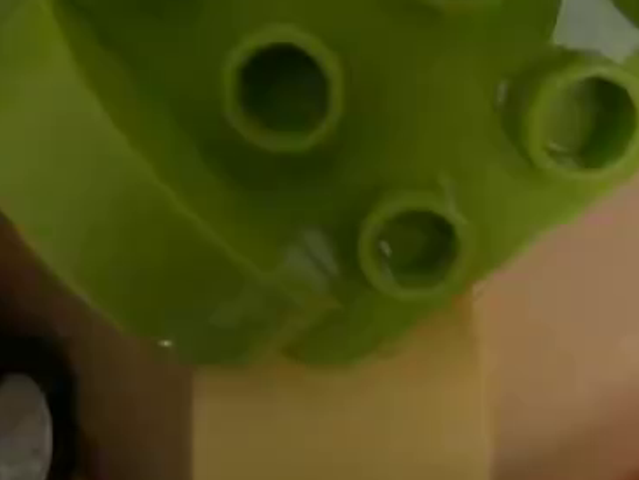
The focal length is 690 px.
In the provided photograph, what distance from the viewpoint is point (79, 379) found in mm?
92

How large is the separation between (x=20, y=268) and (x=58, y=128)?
42 mm

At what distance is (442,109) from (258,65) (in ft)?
0.048

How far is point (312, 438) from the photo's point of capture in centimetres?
7.0

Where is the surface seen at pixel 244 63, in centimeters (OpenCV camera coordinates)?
(-0.6, -1.3, 5.2)

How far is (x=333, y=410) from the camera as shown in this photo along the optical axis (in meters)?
0.071

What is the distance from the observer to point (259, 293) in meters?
0.056

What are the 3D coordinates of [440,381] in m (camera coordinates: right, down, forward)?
(0.013, 0.015, 0.071)

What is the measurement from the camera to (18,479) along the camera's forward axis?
0.260 ft

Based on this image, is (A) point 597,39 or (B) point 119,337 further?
(B) point 119,337

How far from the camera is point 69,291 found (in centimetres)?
8.7

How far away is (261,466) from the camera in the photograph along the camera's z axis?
0.231 ft

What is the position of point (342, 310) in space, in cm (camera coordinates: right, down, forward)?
(0.2, 0.7, 6.3)

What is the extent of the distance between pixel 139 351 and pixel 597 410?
0.207 ft

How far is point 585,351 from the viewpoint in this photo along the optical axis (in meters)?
0.089

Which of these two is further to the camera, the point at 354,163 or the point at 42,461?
the point at 42,461

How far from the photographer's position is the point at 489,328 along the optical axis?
0.088m

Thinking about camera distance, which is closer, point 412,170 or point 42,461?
point 412,170

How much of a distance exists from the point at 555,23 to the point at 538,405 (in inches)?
2.31

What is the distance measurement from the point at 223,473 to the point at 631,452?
6.0 cm
